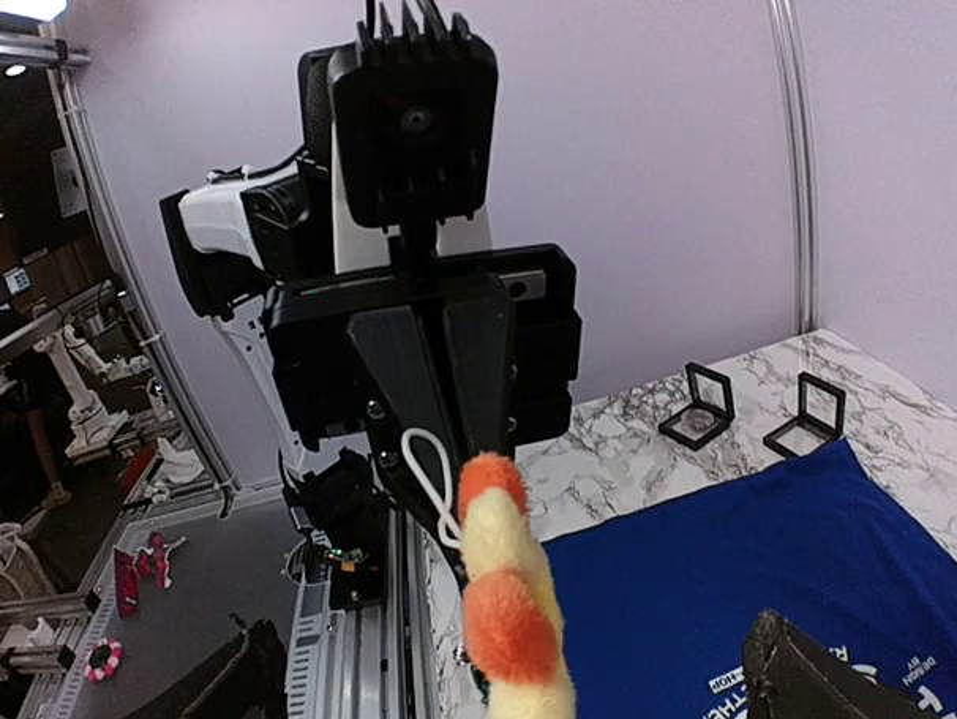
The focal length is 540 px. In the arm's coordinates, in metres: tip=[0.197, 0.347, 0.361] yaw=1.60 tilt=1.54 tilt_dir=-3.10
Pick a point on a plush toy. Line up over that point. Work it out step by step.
Plush toy: at (509, 624)
Going straight down, the gripper lands at: (513, 655)
Offset right in the image ~ 0.007 m
Offset up in the image ~ -0.018 m (as if seen from straight overhead; perspective puts the point's pixel above the landing spot)
Image right, in the arm's axes = (cos(yaw), sin(yaw)) = (cos(1.60), sin(1.60)) = (-0.029, 1.000)
Image up, in the arm's axes = (-sin(yaw), cos(yaw)) = (-1.000, -0.029)
Move = offset right * image right + offset up * image up = 0.007 * (-0.029, 1.000) + (-0.018) * (-1.000, -0.029) = (0.018, 0.008) m
New position = tip + move = (0.197, 0.347) + (0.018, 0.008) = (0.215, 0.355) m
Length of the move = sqrt(0.018**2 + 0.008**2) = 0.01970 m
Already lined up (within 0.02 m)? 0.01970 < 0.02, so yes
